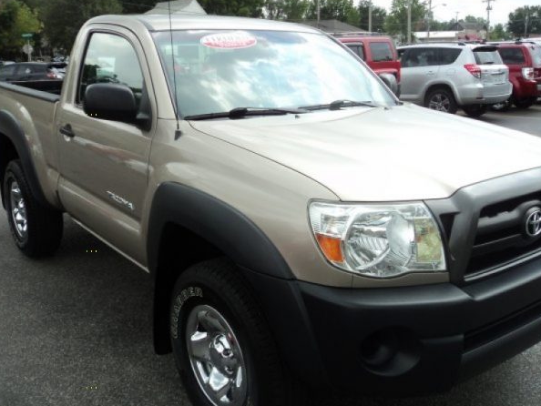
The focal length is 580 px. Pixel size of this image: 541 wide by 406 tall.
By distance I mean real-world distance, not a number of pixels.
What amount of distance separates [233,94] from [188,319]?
1171mm

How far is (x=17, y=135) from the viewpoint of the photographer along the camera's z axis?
4437mm

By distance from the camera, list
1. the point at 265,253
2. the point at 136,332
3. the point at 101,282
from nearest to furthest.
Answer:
the point at 265,253, the point at 136,332, the point at 101,282

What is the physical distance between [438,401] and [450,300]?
108 cm

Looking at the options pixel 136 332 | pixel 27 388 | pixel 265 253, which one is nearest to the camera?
pixel 265 253

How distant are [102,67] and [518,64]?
14.6 m

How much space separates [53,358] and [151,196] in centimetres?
117

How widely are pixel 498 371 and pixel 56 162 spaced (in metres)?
3.01

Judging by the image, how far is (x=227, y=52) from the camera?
3178 mm

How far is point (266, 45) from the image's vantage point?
11.1 ft

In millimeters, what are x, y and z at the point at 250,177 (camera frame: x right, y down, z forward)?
(-75, -100, 2242)

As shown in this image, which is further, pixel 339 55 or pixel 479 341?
pixel 339 55

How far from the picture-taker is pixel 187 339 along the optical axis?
2641 millimetres

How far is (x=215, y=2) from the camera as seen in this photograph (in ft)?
20.2

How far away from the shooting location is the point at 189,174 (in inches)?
98.3

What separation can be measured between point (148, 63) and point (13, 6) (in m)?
46.5

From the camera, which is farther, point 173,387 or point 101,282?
point 101,282

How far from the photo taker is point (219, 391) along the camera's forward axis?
2.50 meters

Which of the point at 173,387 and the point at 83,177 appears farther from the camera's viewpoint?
the point at 83,177

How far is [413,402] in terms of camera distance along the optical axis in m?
2.81

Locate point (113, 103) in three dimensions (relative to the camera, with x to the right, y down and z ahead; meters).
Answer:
(-0.73, -0.46, 2.70)

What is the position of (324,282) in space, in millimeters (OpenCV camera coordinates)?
(184, 271, 1981)

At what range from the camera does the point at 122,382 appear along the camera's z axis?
9.72ft
